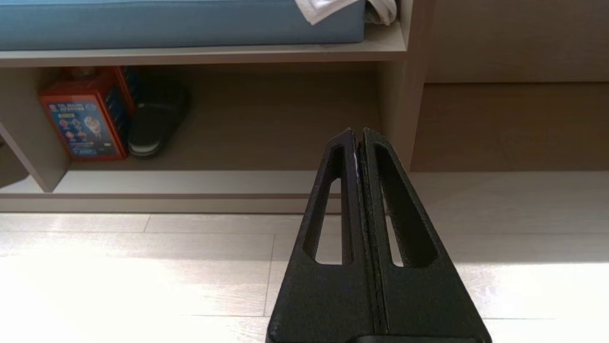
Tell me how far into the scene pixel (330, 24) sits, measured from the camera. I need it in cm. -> 65.8 cm, roughly.
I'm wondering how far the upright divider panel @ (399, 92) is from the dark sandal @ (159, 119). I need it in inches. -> approx 24.2 in
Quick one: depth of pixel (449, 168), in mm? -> 1031 mm or so.
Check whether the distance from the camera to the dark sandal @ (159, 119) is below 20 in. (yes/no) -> No
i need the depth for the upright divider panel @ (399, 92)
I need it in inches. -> The depth is 29.1 in.
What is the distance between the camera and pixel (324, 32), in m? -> Somewhere near 0.670 m.
